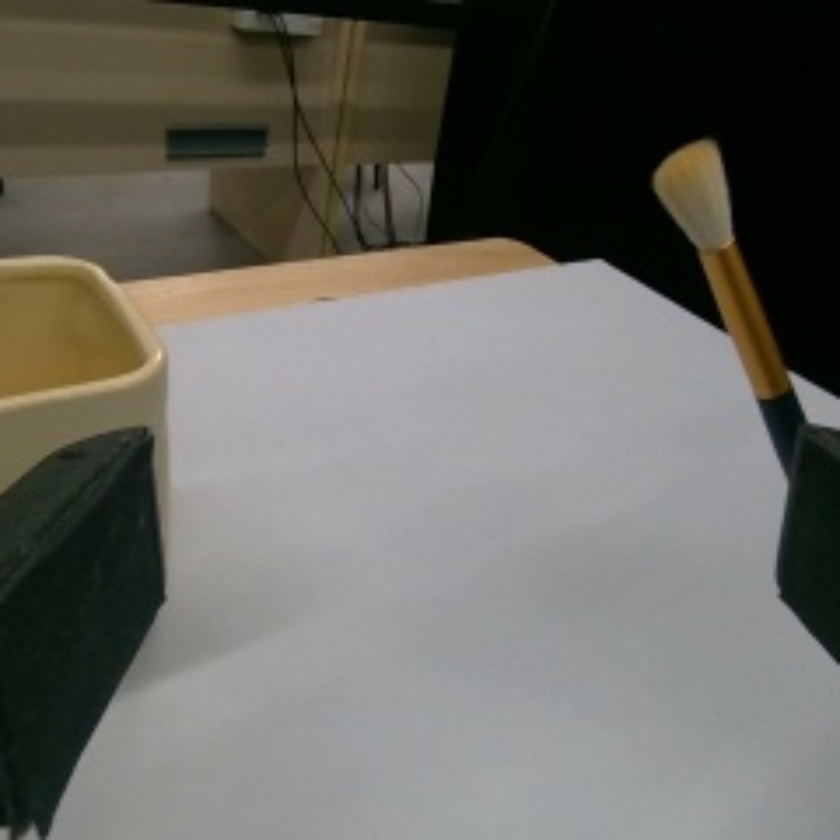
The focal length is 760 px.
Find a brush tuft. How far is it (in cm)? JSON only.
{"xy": [687, 173], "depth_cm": 13.1}
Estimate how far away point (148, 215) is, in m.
2.035
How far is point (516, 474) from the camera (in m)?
0.382
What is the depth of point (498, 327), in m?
0.516
